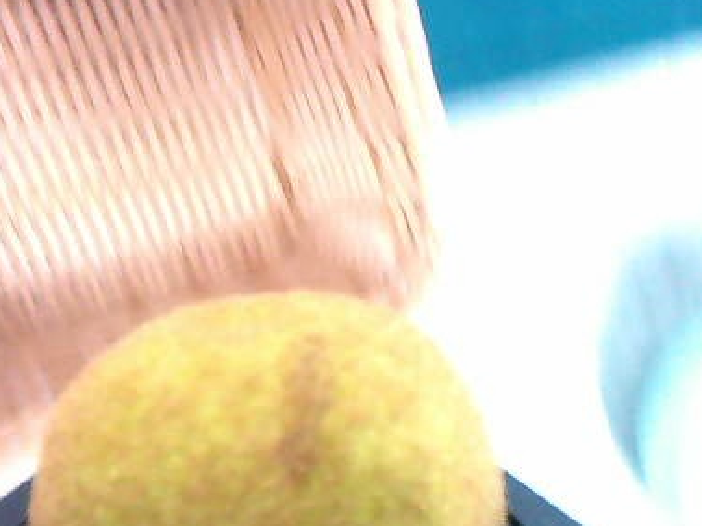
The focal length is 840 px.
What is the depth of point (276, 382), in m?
0.085
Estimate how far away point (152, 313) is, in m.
0.270
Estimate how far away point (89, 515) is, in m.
0.084
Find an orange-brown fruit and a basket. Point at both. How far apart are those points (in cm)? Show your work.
Orange-brown fruit: at (267, 512), depth ≈ 8.0 cm
Basket: at (32, 180), depth ≈ 26.2 cm
Gap across the image ≈ 9.0 cm
Depth gap = 26.2 − 8.0 = 18.2 cm
Distance = √(gap across the image² + depth gap²) = √(9.0² + 18.2²) = 20.3 cm
